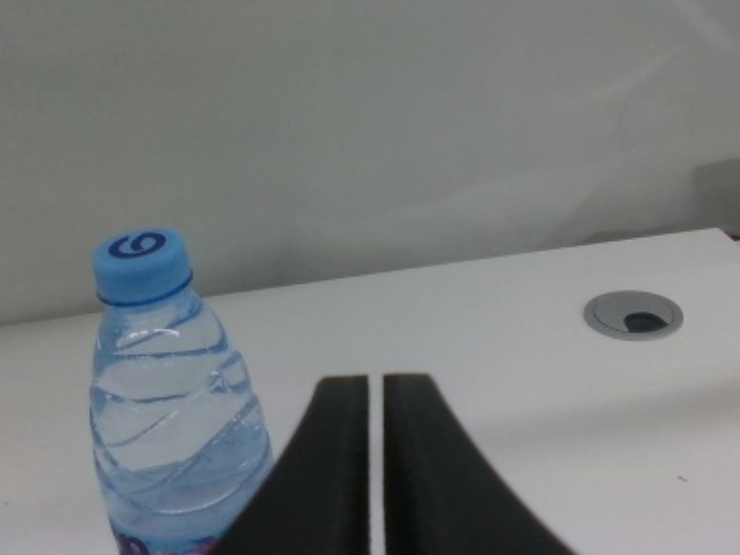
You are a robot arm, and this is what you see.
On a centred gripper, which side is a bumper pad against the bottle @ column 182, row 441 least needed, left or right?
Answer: right
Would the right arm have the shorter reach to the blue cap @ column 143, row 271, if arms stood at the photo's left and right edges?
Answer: no
